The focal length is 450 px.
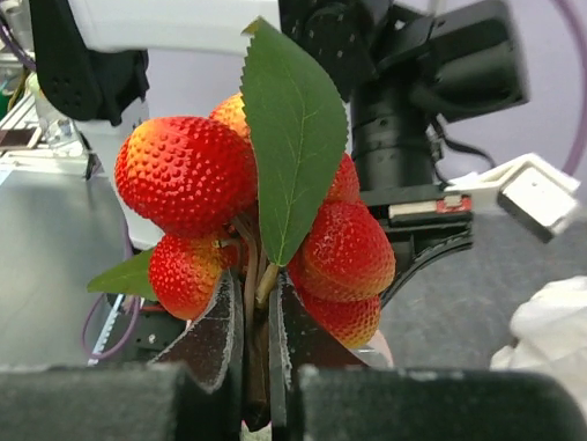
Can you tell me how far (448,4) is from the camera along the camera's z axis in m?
0.65

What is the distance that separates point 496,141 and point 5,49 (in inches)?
49.96

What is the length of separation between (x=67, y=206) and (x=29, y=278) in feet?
0.55

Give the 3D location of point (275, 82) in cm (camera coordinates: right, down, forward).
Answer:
(-0.5, -3.6, 11.8)

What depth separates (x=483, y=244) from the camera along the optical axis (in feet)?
2.53

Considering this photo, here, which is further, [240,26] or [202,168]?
[240,26]

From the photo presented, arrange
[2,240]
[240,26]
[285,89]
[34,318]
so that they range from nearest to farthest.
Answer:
[285,89], [240,26], [34,318], [2,240]

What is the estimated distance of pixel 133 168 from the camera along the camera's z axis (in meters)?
0.12

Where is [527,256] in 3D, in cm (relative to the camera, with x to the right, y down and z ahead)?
(37.9, 5.8, 75.4)

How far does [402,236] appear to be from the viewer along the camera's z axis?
30.6 cm

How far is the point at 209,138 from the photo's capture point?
123 millimetres

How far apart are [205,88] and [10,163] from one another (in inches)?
18.50

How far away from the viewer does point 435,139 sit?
33.2cm

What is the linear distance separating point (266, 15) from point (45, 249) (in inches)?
25.06

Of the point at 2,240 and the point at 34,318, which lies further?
the point at 2,240

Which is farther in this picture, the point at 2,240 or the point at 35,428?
the point at 2,240

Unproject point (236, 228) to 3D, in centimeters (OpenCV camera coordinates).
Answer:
(-1.7, 0.2, 13.6)

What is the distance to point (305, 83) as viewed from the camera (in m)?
0.12

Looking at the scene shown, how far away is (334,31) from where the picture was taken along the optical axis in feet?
0.94

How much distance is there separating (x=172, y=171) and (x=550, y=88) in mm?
770

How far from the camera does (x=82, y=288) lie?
69.8cm

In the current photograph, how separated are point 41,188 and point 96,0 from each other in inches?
25.08

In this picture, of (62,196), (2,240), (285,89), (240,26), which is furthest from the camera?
(62,196)
